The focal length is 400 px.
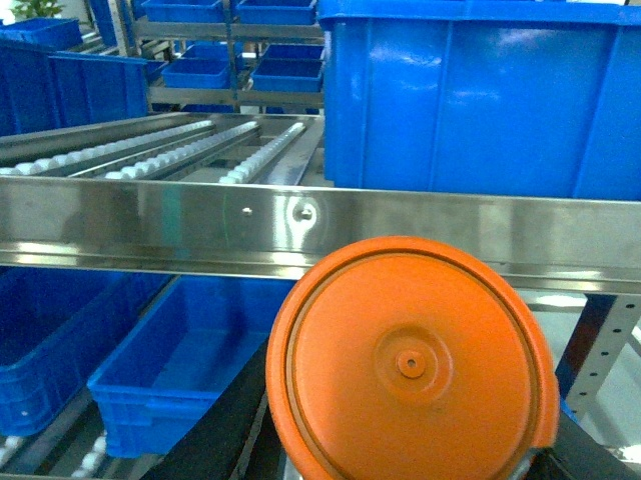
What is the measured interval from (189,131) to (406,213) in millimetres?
838

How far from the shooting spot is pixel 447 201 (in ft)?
1.204

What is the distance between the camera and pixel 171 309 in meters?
0.957

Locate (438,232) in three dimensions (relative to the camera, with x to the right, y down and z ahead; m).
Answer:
(0.104, -0.016, 0.379)

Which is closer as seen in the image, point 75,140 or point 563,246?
point 563,246

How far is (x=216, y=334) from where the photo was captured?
3.475 feet

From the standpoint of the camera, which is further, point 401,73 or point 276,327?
point 401,73

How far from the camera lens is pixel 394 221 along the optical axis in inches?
14.86

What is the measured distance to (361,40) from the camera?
33.1 centimetres

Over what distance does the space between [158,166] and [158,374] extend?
512mm

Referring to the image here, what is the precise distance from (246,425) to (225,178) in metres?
0.486

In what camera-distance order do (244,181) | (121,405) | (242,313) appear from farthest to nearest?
(242,313) > (121,405) > (244,181)

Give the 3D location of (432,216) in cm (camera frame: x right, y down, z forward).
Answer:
(9.7, -3.1, 37.4)

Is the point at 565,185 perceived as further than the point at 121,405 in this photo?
No

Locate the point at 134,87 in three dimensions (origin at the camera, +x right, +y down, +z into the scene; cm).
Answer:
(-54.2, -45.7, 112.3)

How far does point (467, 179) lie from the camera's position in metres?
0.376

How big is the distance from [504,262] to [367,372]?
36.9 cm

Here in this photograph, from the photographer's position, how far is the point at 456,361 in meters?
0.065

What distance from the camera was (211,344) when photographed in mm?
1024

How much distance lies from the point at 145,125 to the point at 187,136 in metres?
0.105

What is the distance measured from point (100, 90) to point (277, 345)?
3.761ft

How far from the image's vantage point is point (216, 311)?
3.456ft

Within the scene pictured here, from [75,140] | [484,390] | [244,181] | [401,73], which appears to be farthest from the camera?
[75,140]
